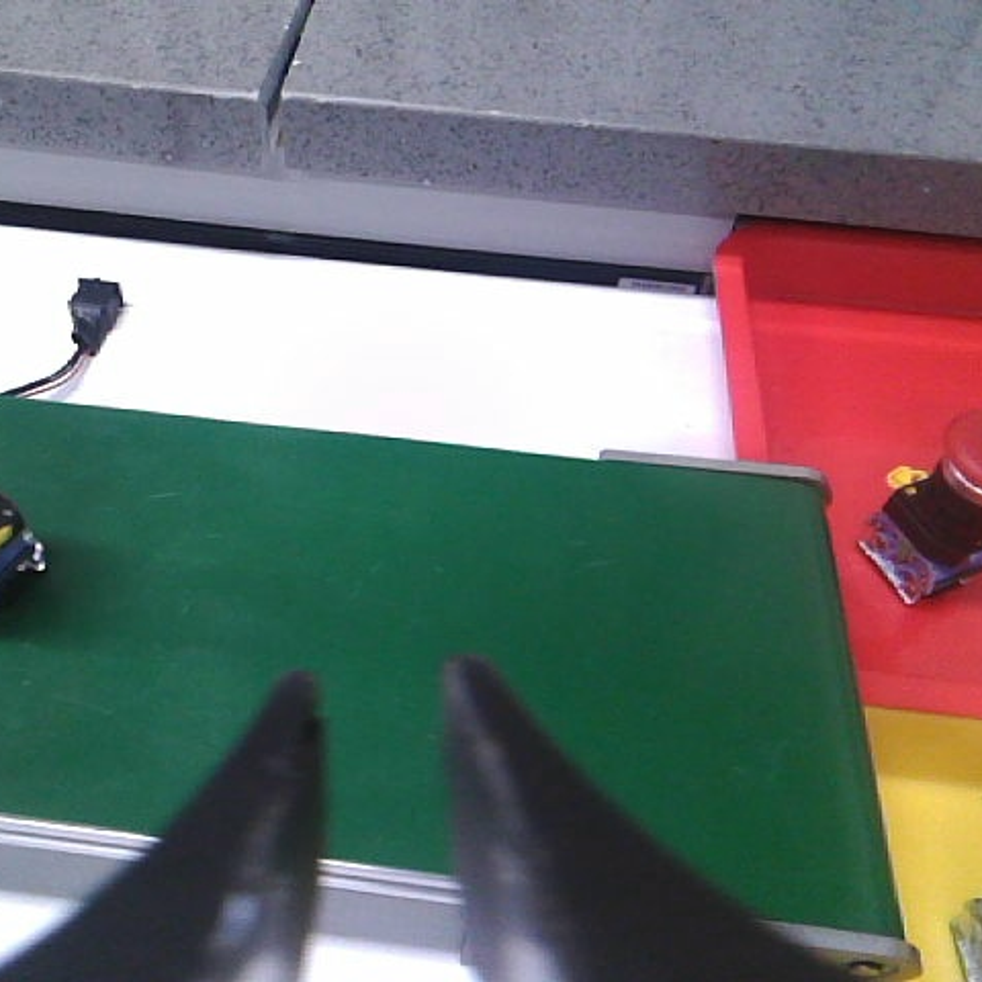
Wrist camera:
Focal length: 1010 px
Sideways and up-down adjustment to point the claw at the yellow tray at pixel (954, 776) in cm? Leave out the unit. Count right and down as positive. (19.5, 15.0)
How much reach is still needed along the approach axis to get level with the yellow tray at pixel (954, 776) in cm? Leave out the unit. 19.3
